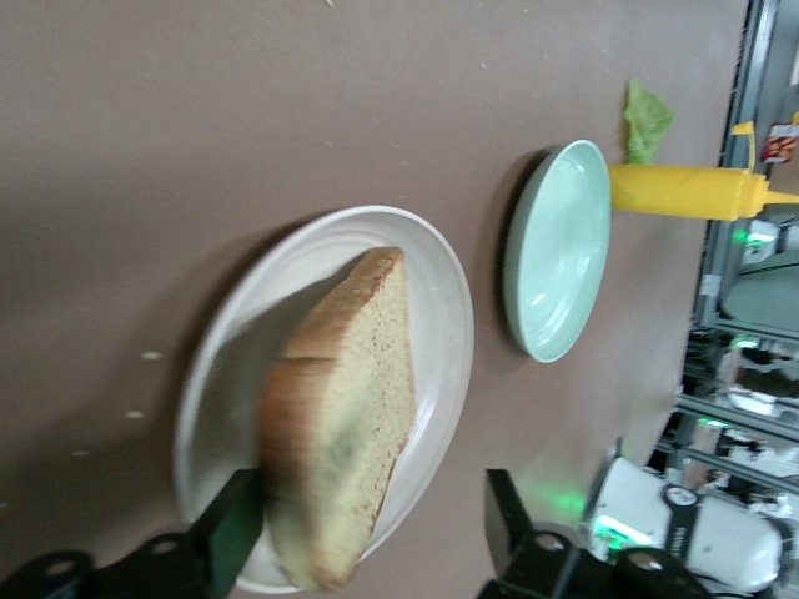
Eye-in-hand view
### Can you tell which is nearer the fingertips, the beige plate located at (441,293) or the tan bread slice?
the tan bread slice

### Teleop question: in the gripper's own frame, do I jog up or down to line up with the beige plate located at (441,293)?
up

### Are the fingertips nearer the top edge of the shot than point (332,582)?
yes

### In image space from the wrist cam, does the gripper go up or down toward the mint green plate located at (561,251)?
up

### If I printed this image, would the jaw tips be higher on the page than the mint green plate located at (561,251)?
no

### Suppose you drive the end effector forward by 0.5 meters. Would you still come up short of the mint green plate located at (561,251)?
no

